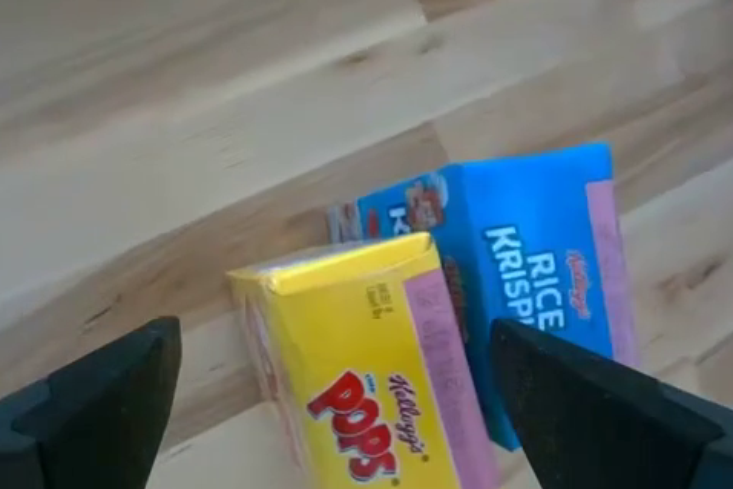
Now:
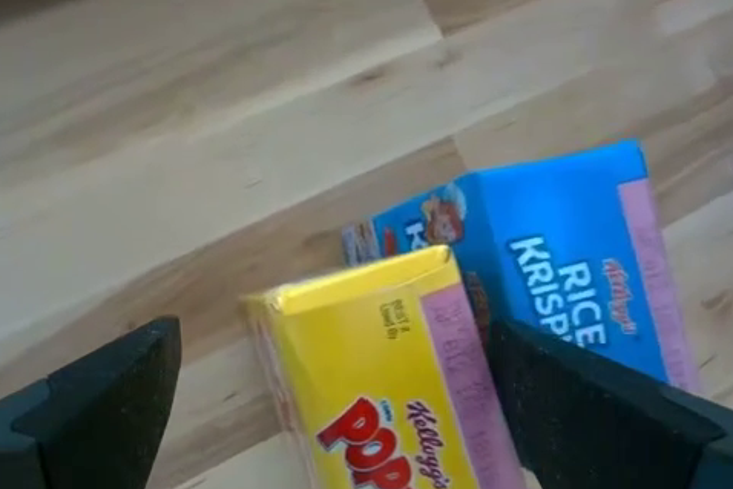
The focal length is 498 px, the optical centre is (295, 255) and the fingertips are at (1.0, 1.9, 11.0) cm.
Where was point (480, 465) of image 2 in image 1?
[452, 431]
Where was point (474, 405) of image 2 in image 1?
[449, 379]
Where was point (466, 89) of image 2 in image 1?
[449, 75]
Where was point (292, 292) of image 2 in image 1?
[285, 273]
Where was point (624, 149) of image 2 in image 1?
[594, 150]
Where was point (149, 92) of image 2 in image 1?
[136, 69]
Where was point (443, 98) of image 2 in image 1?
[426, 83]
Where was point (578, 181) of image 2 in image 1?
[551, 178]
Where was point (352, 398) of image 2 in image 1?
[339, 371]
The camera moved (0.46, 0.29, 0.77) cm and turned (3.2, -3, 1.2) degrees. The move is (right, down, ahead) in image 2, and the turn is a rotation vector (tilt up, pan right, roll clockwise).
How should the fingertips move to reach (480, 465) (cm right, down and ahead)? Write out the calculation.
In image 1: (452, 431)
Lens distortion: small
With the camera's turn undone = (452, 431) rotated by (-3.2, 3, -1.2) degrees = (489, 463)
Disparity in x = 489 - 480 = 9 px, too small to triangulate
Depth by eye ≈ 10.1 cm
Right of the camera = (x - centre x) * depth / focal length = (480 - 295) * 10.1 / 498 = 3.8 cm
Down from the camera = (y - centre y) * depth / focal length = (465 - 255) * 10.1 / 498 = 4.3 cm
From the fingertips = (right, down, depth) - fingertips = (3.8, 4.3, 10.1) - (1.0, 1.9, 11.0) = (2.8, 2.4, -0.9) cm
Between the fingers? no
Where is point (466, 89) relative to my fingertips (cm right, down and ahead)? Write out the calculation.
In image 1: (449, 75)
Lens distortion: small
With the camera's turn undone = (449, 75) rotated by (-3.2, 3, -1.2) degrees = (471, 100)
Disparity in y = 100 - 89 = 11 px
Pixels from centre = 100 - 255 = -155 px
Depth = (focal length * move down - pixels from centre * move ahead) / disparity = (498 * 0.29 - (-155) * 0.77) / 11 = (144.42 - (-119.35)) / 11 = 263.77 / 11 = 24.0 cm
Right of the camera = (x - centre x) * depth / focal length = (466 - 295) * 24.0 / 498 = 8.2 cm
Down from the camera = (y - centre y) * depth / focal length = (89 - 255) * 24.0 / 498 = -8.0 cm
From the fingertips = (right, down, depth) - fingertips = (8.2, -8.0, 24.0) - (1.0, 1.9, 11.0) = (7.2, -9.9, 13.0) cm
Between the fingers? no
